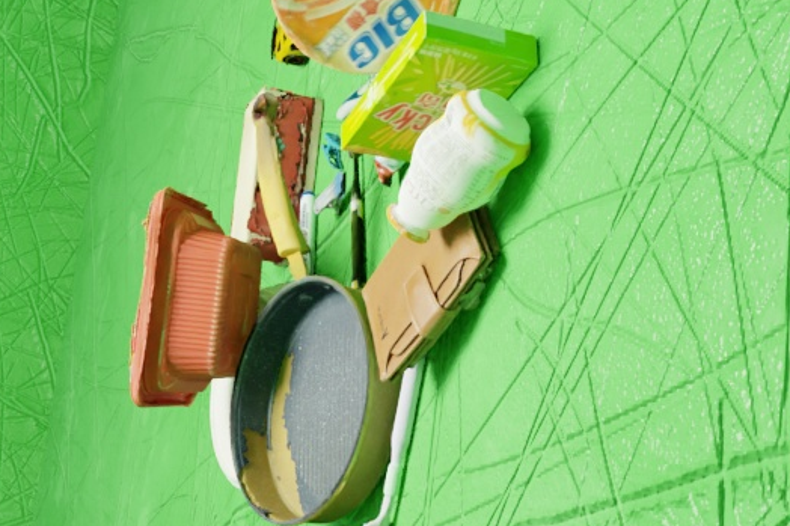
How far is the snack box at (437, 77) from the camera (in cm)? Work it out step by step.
Opposite edges: (344, 150), (535, 39)
Physical span ≈ 15.6 cm
Span in pixels = √((535 - 344)² + (150 - 39)²) = 221 px
Focal length ≈ 1380 px
Distance from the camera = focal length · physical span / span in pixels = 1380 · 15.6 / 221 = 97.4 cm
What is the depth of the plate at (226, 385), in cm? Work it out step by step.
Opposite edges: (276, 282), (230, 485)
Physical span ≈ 19.0 cm
Span in pixels = √((276 - 230)² + (485 - 282)²) = 208 px
Distance from the camera = focal length · physical span / span in pixels = 1380 · 19.0 / 208 = 126.1 cm
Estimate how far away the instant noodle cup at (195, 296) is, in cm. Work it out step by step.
Opposite edges: (171, 187), (145, 406)
Physical span ≈ 19.2 cm
Span in pixels = √((171 - 145)² + (406 - 187)²) = 221 px
Distance from the camera = focal length · physical span / span in pixels = 1380 · 19.2 / 221 = 119.9 cm
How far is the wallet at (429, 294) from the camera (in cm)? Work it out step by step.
Opposite edges: (488, 209), (372, 337)
Physical span ≈ 12.2 cm
Span in pixels = √((488 - 372)² + (337 - 209)²) = 173 px
Distance from the camera = focal length · physical span / span in pixels = 1380 · 12.2 / 173 = 97.3 cm
